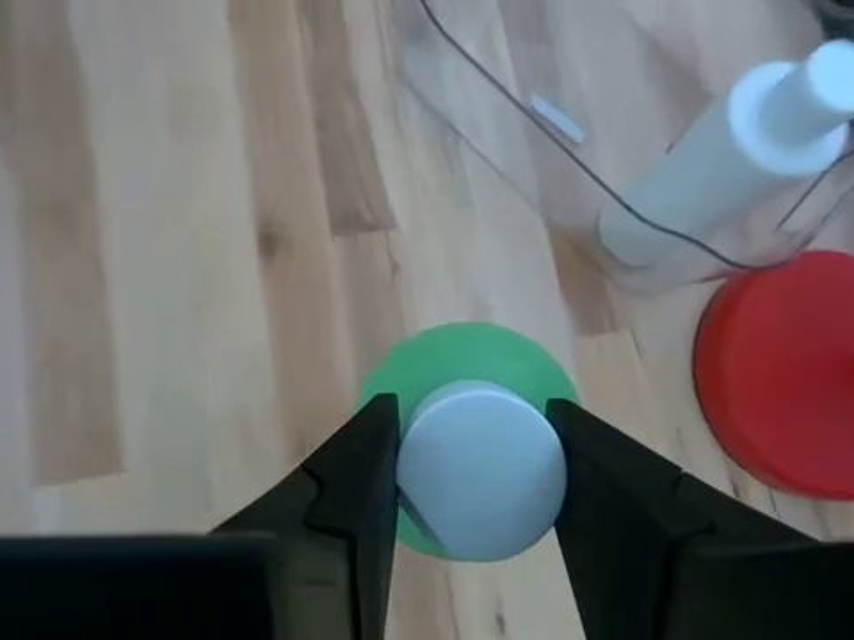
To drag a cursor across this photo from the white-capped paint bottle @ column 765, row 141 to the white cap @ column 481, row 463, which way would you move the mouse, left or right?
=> left
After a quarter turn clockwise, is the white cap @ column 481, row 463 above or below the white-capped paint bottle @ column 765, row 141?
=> above
